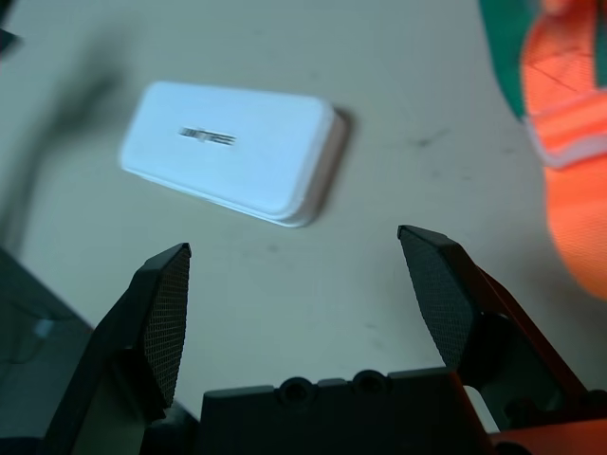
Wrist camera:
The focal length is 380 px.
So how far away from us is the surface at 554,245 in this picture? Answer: around 0.182 metres
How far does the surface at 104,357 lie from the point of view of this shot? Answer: around 0.078 metres
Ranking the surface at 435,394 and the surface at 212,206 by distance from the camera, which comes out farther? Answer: the surface at 212,206
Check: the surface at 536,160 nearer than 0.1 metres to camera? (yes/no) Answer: no
